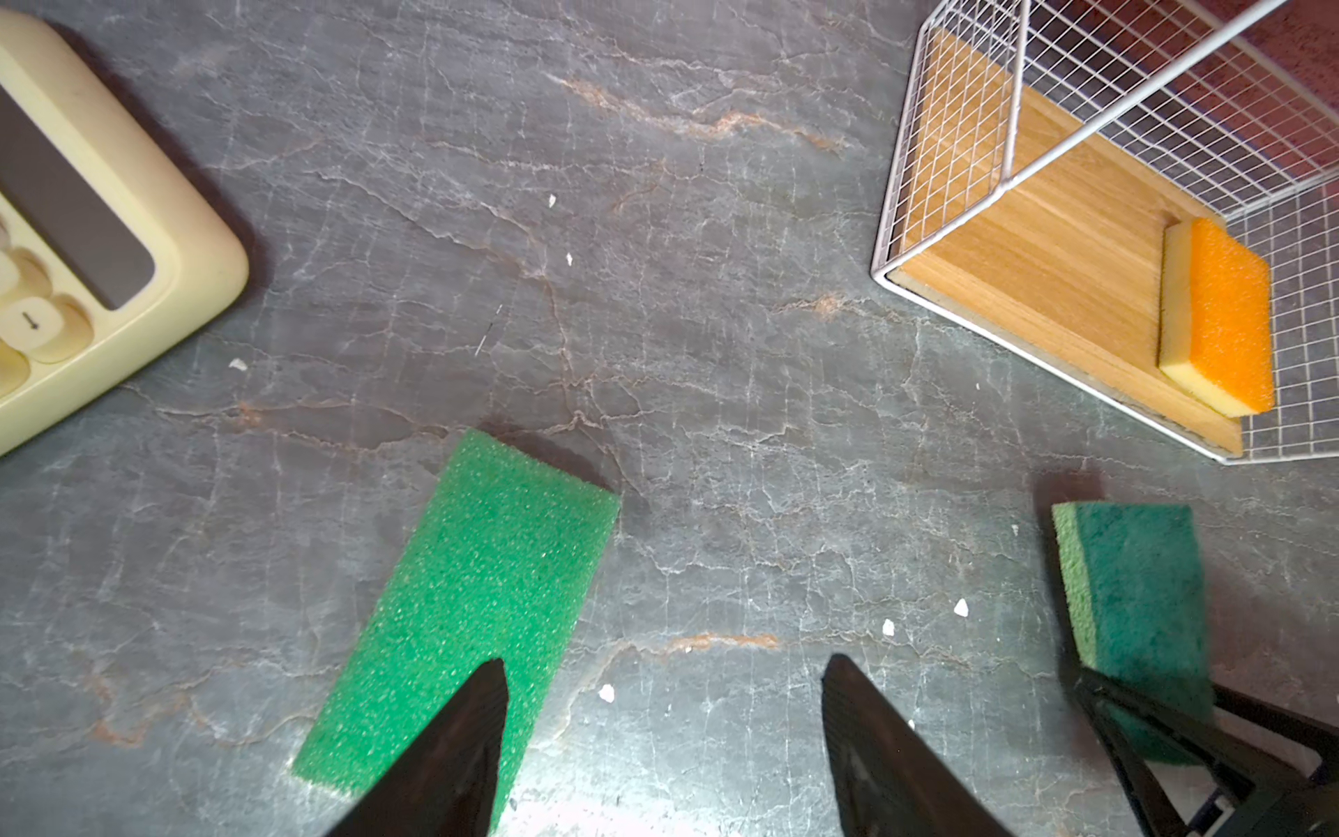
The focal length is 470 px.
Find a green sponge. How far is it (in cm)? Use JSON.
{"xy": [485, 588], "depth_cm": 17.3}
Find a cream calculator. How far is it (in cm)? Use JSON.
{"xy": [123, 263], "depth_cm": 16.0}
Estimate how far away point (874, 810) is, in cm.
7.5
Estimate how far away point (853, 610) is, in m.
0.24
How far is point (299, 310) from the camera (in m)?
0.19
